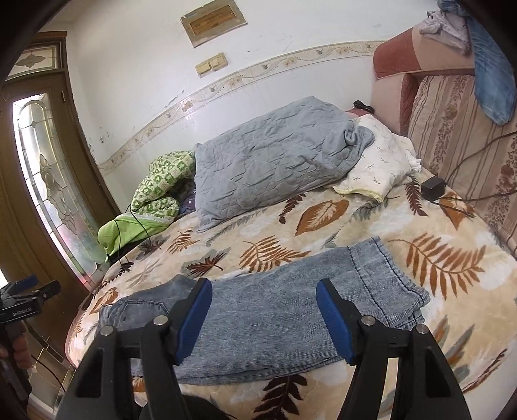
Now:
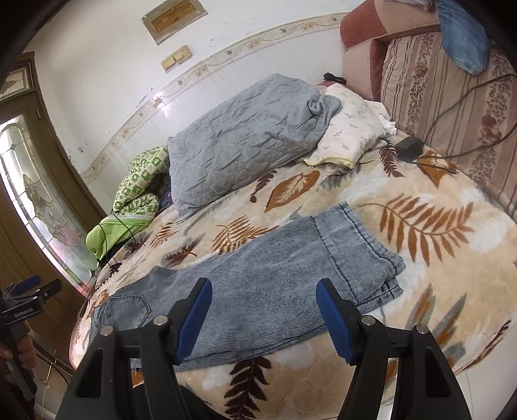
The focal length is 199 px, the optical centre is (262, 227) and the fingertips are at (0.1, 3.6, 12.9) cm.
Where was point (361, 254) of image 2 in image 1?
[391, 286]
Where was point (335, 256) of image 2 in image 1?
[369, 286]
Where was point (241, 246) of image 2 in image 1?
[276, 268]
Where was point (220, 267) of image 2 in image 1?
[255, 286]
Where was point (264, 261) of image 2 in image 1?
[303, 286]
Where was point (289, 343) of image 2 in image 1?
[326, 362]
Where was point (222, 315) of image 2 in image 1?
[258, 334]
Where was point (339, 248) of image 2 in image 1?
[373, 280]
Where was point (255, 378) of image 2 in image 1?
[290, 394]
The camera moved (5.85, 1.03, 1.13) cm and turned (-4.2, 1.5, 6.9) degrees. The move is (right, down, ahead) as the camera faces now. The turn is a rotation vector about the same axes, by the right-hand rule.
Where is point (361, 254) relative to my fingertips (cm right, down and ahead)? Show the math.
Match in image 1: (391, 286)
Lens distortion: too large to triangulate
Depth by eye ~ 22.0 cm
Right of the camera ~ 12.1 cm
Down from the camera ~ 3.2 cm
Offset = (right, down, depth) - fingertips = (12.1, 3.2, 22.0) - (0.1, 3.6, 12.9) = (12.0, -0.4, 9.1) cm
If I closed now, would that point be between the fingertips? no
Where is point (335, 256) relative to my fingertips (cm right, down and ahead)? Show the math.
Match in image 1: (369, 286)
Lens distortion: too large to triangulate
Depth by eye ~ 23.4 cm
Right of the camera ~ 9.1 cm
Down from the camera ~ 3.5 cm
Offset = (right, down, depth) - fingertips = (9.1, 3.5, 23.4) - (0.1, 3.6, 12.9) = (9.0, -0.1, 10.5) cm
If I closed now, would that point be between the fingertips? no
